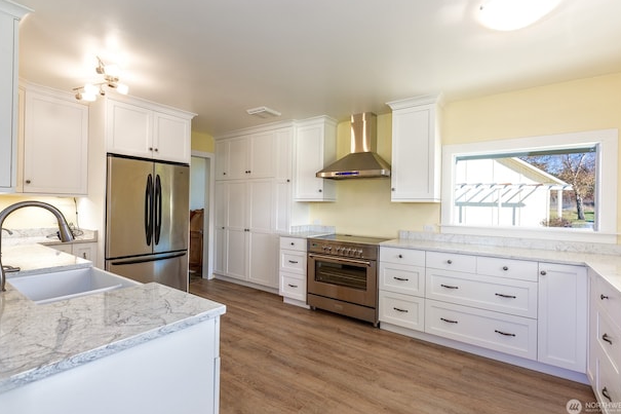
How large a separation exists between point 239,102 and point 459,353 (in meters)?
3.33

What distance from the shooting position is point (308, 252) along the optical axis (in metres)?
3.68

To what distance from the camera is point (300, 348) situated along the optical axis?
271cm

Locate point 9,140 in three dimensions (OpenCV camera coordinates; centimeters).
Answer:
(-174, -39, 179)

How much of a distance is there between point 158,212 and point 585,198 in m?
4.31

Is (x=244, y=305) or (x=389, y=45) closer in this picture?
(x=389, y=45)

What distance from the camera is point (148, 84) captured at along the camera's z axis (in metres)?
2.97

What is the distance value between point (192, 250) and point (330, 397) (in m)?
4.29

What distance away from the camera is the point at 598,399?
1.91 m

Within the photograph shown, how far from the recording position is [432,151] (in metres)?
3.12

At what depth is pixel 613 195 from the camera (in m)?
2.52

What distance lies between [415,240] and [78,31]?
11.2 feet

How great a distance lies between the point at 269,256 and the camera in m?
4.34

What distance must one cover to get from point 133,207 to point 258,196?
163 cm

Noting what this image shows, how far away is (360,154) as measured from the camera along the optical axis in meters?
3.66

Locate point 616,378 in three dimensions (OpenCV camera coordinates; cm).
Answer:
(160, 90, 157)

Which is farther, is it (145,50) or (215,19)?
(145,50)

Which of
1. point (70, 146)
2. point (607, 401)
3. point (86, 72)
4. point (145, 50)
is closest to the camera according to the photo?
point (607, 401)

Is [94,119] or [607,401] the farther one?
[94,119]

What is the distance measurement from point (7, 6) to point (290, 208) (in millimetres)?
3042

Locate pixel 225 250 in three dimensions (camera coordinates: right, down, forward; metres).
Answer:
(-1.36, 0.69, 4.89)

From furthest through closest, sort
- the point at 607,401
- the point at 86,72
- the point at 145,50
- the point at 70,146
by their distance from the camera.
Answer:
the point at 70,146, the point at 86,72, the point at 145,50, the point at 607,401

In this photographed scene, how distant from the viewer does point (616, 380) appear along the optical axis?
5.17 feet
